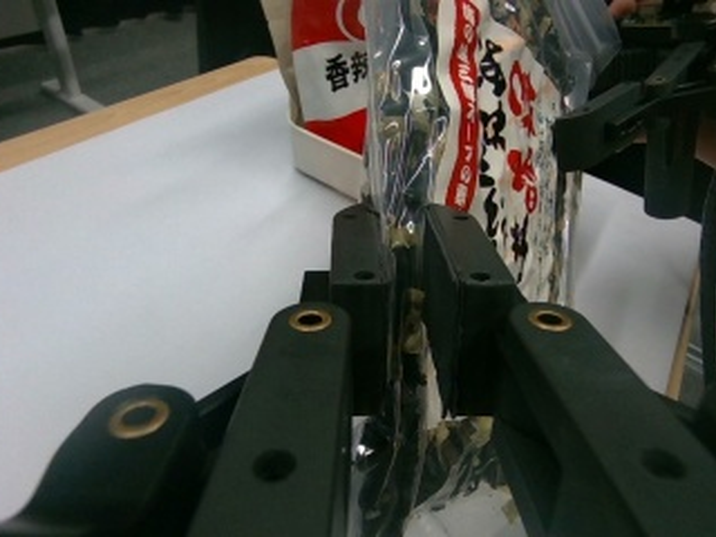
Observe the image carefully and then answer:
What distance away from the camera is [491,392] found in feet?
0.28

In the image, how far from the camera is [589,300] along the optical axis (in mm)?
375

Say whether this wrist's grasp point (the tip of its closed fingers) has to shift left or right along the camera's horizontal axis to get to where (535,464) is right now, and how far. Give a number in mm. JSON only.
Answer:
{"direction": "right", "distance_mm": 19}

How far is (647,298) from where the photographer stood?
386 millimetres

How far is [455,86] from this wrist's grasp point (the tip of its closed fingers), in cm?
5.3

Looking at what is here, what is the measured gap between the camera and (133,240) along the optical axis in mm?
359

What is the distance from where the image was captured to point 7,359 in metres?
0.28

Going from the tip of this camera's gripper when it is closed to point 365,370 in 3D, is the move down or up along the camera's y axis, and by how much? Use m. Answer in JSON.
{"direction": "down", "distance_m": 0.023}

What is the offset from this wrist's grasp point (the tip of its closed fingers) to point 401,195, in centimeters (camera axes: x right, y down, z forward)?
(0.3, -1.3, 1.0)

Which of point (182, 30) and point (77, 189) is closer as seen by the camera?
point (77, 189)

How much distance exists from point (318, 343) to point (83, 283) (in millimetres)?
308

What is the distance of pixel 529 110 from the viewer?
164 mm

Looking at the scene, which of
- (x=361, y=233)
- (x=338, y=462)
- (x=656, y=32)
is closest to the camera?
(x=338, y=462)

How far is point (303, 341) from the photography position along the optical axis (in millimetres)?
72

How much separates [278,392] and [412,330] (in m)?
0.05

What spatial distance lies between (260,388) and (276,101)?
534 millimetres

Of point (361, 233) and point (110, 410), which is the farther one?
point (361, 233)

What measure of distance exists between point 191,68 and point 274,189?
6.408 ft

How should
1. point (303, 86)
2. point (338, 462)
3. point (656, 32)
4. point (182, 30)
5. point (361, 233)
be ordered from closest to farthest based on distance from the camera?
1. point (338, 462)
2. point (361, 233)
3. point (656, 32)
4. point (303, 86)
5. point (182, 30)

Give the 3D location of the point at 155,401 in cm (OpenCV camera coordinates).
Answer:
(-2.6, 1.7, 6.4)

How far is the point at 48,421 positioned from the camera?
0.25m

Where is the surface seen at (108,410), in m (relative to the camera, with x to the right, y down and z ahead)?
(-0.032, 0.018, 0.062)

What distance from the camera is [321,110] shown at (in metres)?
0.40

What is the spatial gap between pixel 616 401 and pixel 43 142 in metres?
0.53

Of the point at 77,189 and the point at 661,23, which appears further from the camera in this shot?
the point at 77,189

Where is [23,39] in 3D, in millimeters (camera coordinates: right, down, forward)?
(-1263, -866, 1850)

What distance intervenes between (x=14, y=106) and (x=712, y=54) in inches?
81.35
